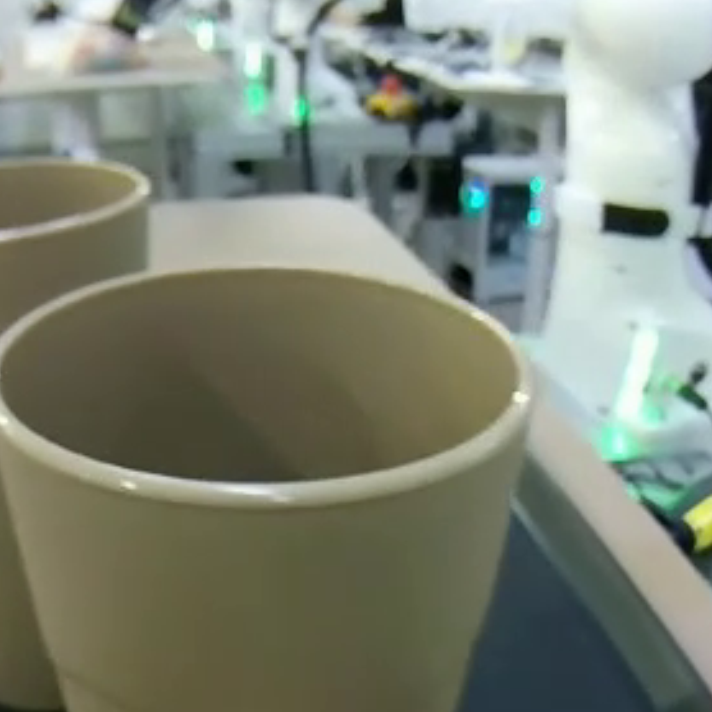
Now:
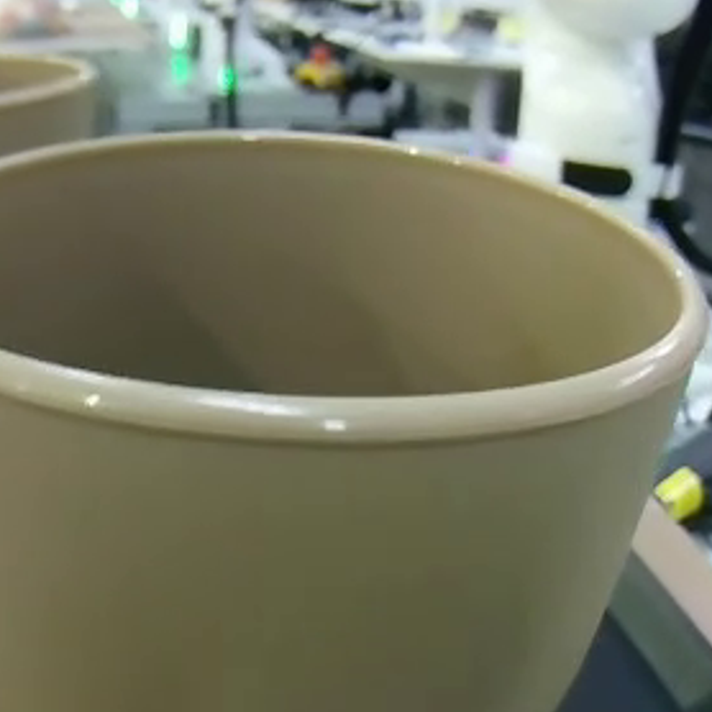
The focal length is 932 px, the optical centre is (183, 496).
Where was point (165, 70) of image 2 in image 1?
[240, 100]
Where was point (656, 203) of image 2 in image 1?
[695, 241]
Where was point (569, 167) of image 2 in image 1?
[610, 209]
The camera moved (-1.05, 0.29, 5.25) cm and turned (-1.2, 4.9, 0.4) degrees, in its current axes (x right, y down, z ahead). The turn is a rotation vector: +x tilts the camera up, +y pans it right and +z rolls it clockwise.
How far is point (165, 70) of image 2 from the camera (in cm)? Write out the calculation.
Same point in image 1: (240, 100)
Lens distortion: too large to triangulate
Estimated depth: about 203.9 cm
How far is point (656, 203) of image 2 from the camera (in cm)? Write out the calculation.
Same point in image 1: (695, 241)
Lens distortion: too large to triangulate
Estimated depth: about 64.3 cm
